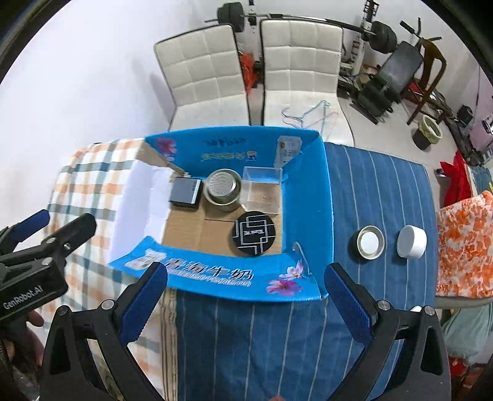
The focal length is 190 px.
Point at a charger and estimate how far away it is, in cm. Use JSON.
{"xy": [184, 192], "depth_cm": 34.1}
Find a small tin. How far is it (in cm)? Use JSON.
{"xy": [370, 242], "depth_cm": 28.4}
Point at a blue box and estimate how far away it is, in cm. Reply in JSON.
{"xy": [308, 197], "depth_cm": 27.2}
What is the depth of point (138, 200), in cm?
31.1
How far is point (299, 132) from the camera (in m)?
0.266
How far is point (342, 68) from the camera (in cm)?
134.9
